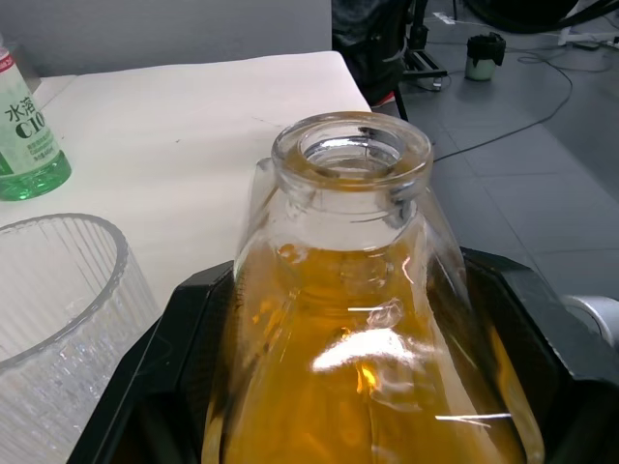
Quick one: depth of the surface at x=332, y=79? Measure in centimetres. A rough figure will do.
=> 49 cm
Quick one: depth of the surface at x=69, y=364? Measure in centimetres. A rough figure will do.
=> 10 cm
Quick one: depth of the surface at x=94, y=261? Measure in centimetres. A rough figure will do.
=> 14 cm
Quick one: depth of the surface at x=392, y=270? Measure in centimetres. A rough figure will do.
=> 9 cm
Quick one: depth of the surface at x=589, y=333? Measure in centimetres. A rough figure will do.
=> 6 cm
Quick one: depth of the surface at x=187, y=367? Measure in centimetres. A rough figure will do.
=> 6 cm
